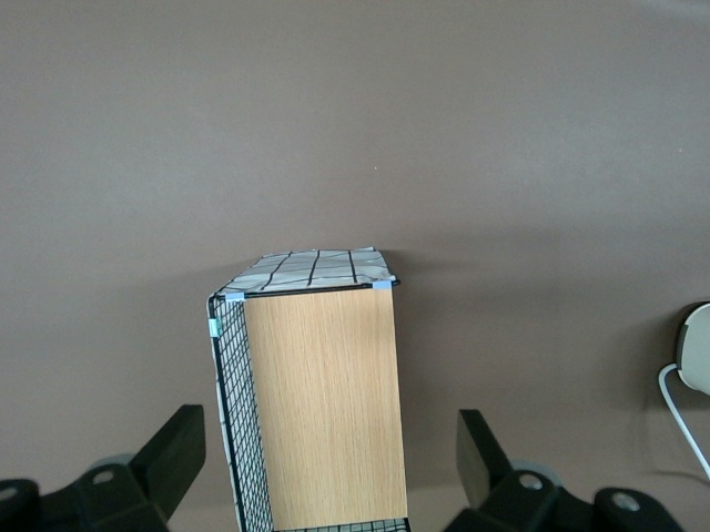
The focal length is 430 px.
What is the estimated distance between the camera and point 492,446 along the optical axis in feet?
0.386

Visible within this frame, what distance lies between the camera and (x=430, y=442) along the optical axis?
616mm

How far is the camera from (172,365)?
586 millimetres

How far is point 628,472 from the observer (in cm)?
63.5

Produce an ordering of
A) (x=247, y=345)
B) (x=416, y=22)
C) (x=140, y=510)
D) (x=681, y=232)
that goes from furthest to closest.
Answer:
(x=681, y=232) > (x=416, y=22) > (x=247, y=345) > (x=140, y=510)

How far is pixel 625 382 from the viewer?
24.05 inches

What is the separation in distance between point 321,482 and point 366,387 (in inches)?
4.34

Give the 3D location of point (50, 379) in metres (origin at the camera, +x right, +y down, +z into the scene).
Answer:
(-0.420, 0.147, 0.583)

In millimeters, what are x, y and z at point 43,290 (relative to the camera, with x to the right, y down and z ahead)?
(-418, 25, 568)

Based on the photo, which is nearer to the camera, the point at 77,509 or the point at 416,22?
the point at 77,509

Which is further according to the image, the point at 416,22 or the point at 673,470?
the point at 673,470

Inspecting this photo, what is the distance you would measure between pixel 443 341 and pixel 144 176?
45.1 centimetres

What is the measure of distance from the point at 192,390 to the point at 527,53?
0.627 m

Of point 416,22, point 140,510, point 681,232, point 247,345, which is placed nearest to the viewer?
point 140,510

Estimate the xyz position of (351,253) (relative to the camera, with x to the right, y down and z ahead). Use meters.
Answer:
(-0.009, -0.024, 0.561)

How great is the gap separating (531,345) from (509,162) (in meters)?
0.253

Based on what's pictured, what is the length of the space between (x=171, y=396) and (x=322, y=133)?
41.1cm

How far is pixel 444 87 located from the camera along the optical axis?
544mm

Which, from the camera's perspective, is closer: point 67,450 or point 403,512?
point 403,512

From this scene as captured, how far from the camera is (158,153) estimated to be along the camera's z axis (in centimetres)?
54.7

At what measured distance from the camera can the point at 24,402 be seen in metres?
0.587

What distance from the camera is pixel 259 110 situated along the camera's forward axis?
543mm

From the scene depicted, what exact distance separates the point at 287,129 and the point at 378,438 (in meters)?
0.384
